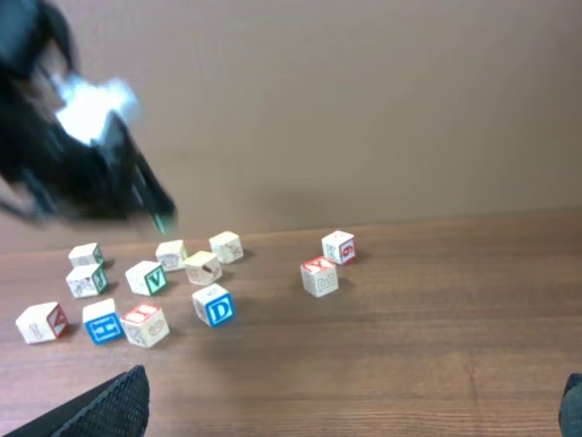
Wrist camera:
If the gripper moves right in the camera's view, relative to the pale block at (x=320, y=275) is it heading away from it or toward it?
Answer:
away from it
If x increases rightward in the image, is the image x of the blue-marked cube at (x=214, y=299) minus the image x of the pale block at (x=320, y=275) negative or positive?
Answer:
negative
